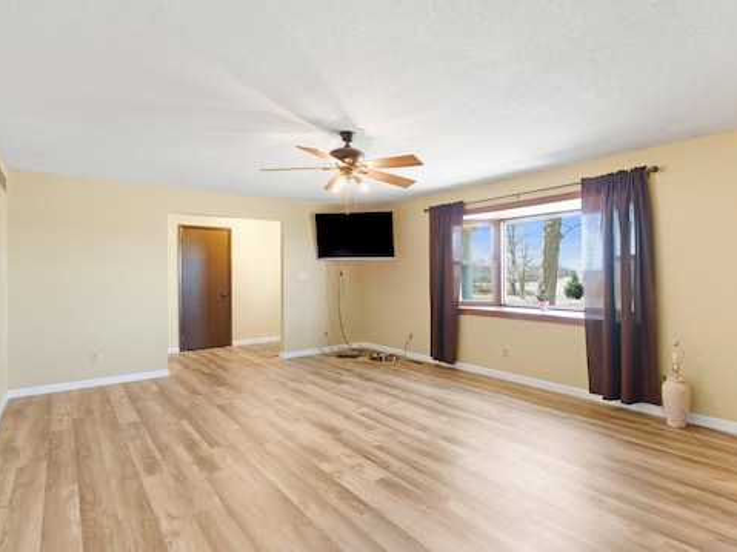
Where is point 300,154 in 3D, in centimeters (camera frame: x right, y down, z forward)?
(-61, -114, 393)

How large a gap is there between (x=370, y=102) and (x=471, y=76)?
70cm

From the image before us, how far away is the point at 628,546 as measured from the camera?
5.86ft

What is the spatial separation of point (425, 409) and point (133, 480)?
2.31 m

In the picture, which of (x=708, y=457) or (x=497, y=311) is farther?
(x=497, y=311)

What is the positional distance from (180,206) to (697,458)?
6.08 meters

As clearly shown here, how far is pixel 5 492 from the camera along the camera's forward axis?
271cm

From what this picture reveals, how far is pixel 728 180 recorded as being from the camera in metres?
2.99

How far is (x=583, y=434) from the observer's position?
10.1 ft

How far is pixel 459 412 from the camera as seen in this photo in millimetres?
3747

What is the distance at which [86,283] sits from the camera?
5.18m

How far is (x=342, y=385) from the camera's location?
16.0ft

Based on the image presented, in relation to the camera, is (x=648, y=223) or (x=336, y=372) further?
(x=336, y=372)

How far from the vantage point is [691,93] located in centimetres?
237

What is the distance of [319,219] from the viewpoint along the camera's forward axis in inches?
259

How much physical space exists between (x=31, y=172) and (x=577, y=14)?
5571mm

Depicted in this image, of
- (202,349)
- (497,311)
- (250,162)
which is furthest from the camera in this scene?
(202,349)

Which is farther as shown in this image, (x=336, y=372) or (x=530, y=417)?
(x=336, y=372)

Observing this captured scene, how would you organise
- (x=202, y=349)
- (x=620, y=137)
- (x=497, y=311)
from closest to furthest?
(x=620, y=137) < (x=497, y=311) < (x=202, y=349)

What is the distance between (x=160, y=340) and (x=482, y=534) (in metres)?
4.85

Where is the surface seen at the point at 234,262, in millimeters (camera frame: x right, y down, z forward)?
(-2387, -250, 7763)

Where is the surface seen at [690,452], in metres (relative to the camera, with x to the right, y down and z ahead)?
(2.31, 1.27, 2.68)

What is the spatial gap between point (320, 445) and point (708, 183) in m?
3.80
